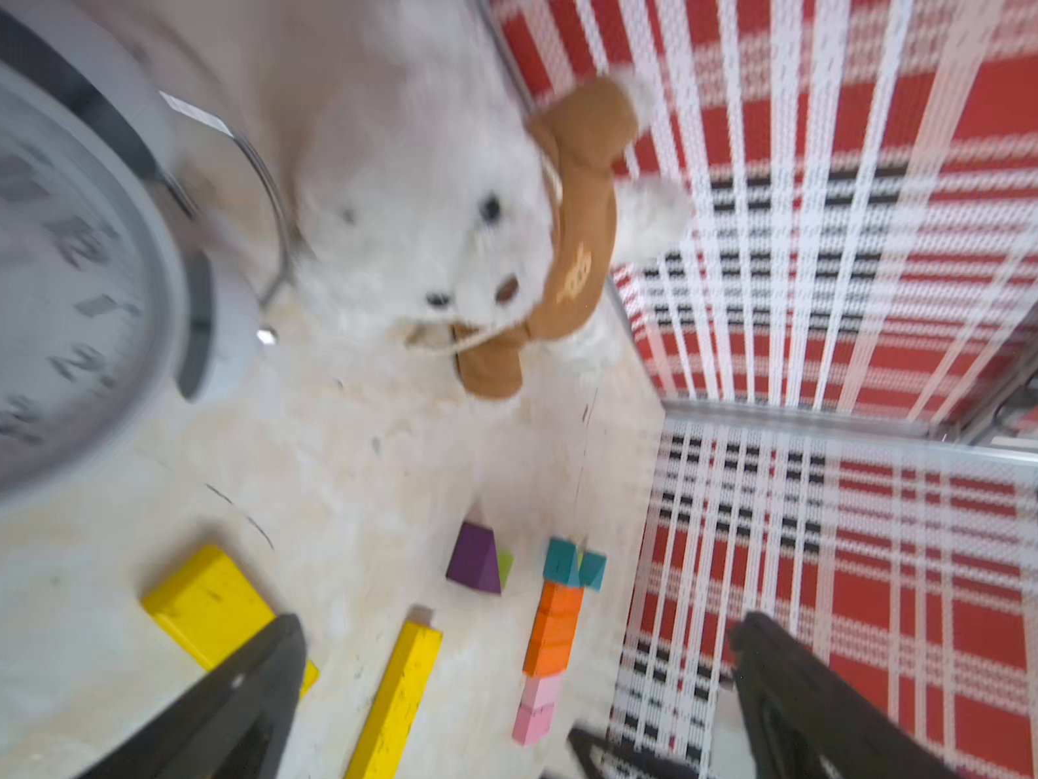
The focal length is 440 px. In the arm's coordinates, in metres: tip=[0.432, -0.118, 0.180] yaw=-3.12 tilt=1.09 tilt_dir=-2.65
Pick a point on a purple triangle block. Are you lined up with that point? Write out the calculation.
Purple triangle block: at (473, 563)
Spot straight below the gripper: (170, 510)
Error right in the picture ~ 0.179 m
Error up in the picture ~ -0.084 m
Picture right, in the arm's axes = (cos(yaw), sin(yaw)) = (cos(-3.12), sin(-3.12)) = (-1.000, -0.022)
Picture up, in the arm's axes = (-sin(yaw), cos(yaw)) = (0.022, -1.000)
Move = error right * picture right + error up * picture up = 0.179 * (-1.000, -0.022) + (-0.084) * (0.022, -1.000) = (-0.181, 0.080) m
Target = tip + move = (0.432, -0.118) + (-0.181, 0.080) = (0.251, -0.038) m
Distance to move = sqrt((-0.181)**2 + 0.080**2) = 0.198 m
Lined up (within 0.02 m)? 0.198 >= 0.02, so no
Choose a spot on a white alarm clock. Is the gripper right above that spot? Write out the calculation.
White alarm clock: at (36, 315)
Spot straight below the gripper: (170, 510)
Error right in the picture ~ -0.044 m
Error up in the picture ~ 0.067 m
Picture right, in the arm's axes = (cos(yaw), sin(yaw)) = (cos(-3.12), sin(-3.12)) = (-1.000, -0.022)
Picture up, in the arm's axes = (-sin(yaw), cos(yaw)) = (0.022, -1.000)
Move = error right * picture right + error up * picture up = -0.044 * (-1.000, -0.022) + 0.067 * (0.022, -1.000) = (0.045, -0.066) m
Target = tip + move = (0.432, -0.118) + (0.045, -0.066) = (0.477, -0.184) m
Distance to move = sqrt(0.045**2 + (-0.066)**2) = 0.080 m
Lined up (within 0.02 m)? 0.080 >= 0.02, so no
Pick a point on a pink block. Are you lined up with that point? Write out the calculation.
Pink block: at (530, 721)
Spot straight below the gripper: (170, 510)
Error right in the picture ~ 0.296 m
Error up in the picture ~ -0.286 m
Picture right, in the arm's axes = (cos(yaw), sin(yaw)) = (cos(-3.12), sin(-3.12)) = (-1.000, -0.022)
Picture up, in the arm's axes = (-sin(yaw), cos(yaw)) = (0.022, -1.000)
Move = error right * picture right + error up * picture up = 0.296 * (-1.000, -0.022) + (-0.286) * (0.022, -1.000) = (-0.302, 0.279) m
Target = tip + move = (0.432, -0.118) + (-0.302, 0.279) = (0.130, 0.161) m
Distance to move = sqrt((-0.302)**2 + 0.279**2) = 0.411 m
Lined up (within 0.02 m)? 0.411 >= 0.02, so no
